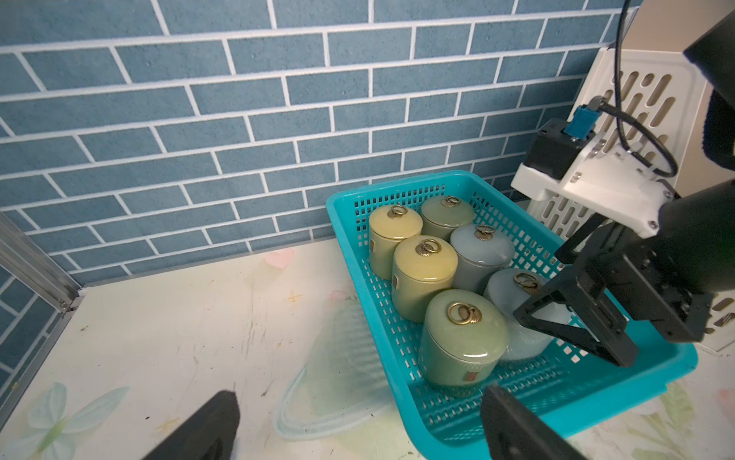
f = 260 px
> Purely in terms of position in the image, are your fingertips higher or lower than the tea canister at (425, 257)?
Lower
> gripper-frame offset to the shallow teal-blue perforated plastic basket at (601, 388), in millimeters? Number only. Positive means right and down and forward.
(194, 100, 72)
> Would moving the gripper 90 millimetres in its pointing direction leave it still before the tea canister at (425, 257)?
Yes
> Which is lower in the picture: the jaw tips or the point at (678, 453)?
The point at (678, 453)
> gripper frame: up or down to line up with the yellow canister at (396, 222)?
down
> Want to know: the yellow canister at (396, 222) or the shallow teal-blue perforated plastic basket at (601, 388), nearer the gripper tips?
shallow teal-blue perforated plastic basket
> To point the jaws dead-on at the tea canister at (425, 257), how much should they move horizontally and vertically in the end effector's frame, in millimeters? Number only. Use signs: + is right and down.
(81, 69)
